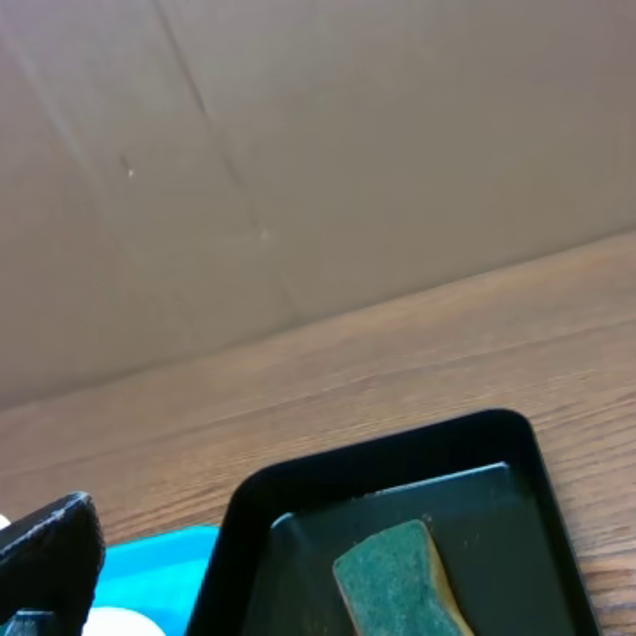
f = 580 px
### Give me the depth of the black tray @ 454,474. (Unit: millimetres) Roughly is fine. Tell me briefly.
That's 357 millimeters.

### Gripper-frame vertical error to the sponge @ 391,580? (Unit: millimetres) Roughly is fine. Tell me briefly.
You'd move 154 millimeters down.

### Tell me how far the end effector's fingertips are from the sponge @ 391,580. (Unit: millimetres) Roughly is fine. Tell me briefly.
It measures 197 millimeters.

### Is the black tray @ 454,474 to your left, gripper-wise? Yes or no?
No.

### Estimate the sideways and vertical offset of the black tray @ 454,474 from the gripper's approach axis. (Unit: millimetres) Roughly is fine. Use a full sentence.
It's 50 millimeters right and 167 millimeters down in the gripper's frame.

